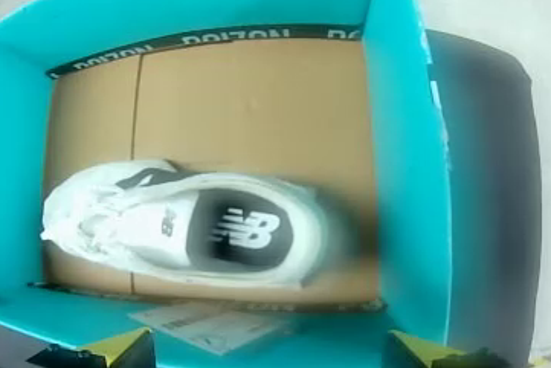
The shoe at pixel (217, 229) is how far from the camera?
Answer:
25.4cm
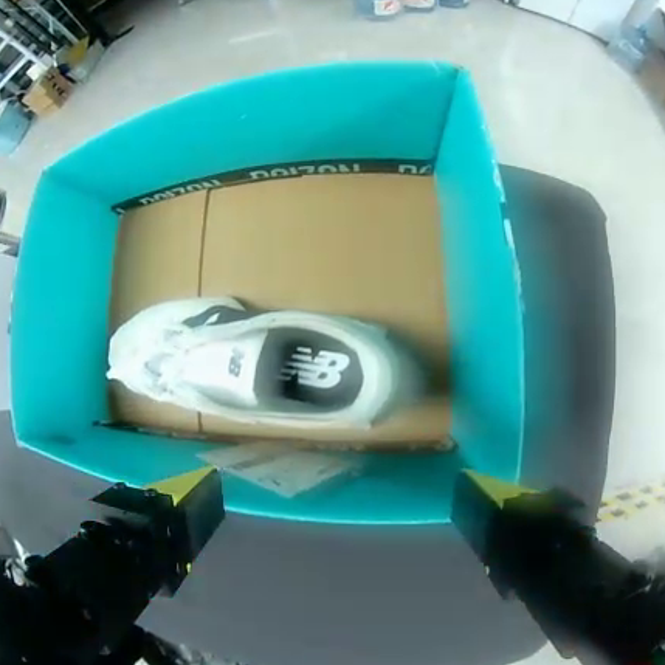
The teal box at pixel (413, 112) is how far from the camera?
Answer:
20.1cm
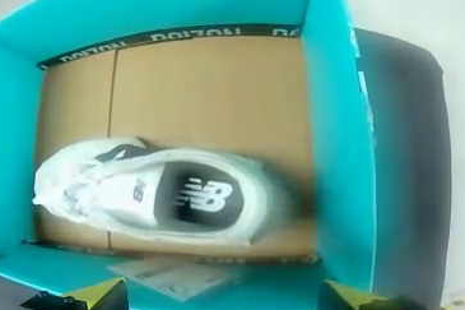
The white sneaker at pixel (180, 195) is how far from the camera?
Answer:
25.4cm
